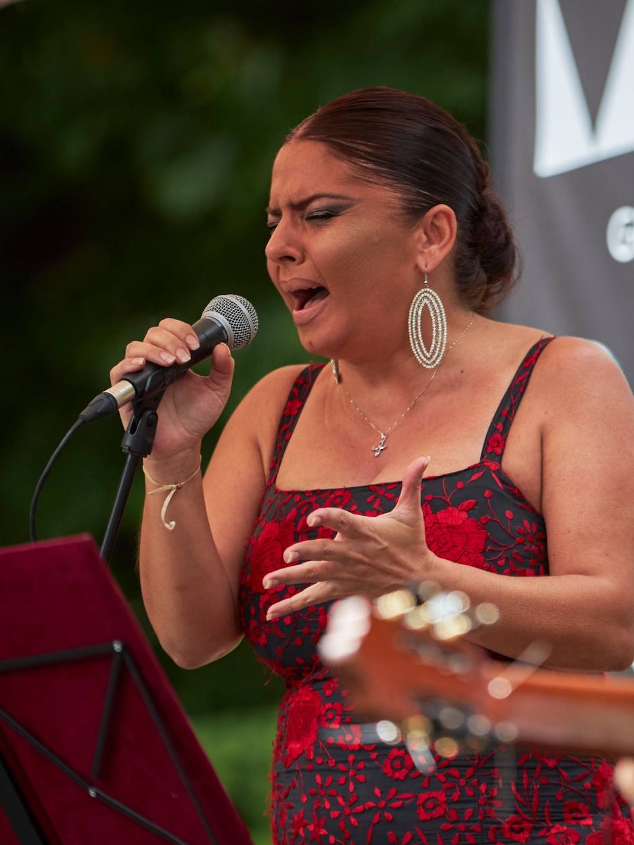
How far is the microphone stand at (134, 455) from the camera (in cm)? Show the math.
Endpoints: (149, 396), (107, 563)
True span ≈ 16.3 cm
Span in the image = √((149 − 107)² + (563 − 396)²) = 172 px
Focal length ≈ 4970 px
Distance = focal length × true span ÷ span in the image = 4970 × 16.3 ÷ 172 = 471.0 cm
